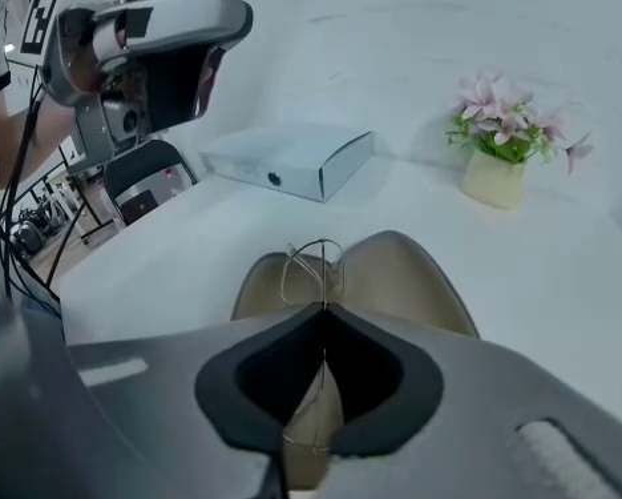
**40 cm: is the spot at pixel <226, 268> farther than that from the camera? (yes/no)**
no

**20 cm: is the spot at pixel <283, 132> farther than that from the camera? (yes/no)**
yes

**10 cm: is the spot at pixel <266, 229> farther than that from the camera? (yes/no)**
yes

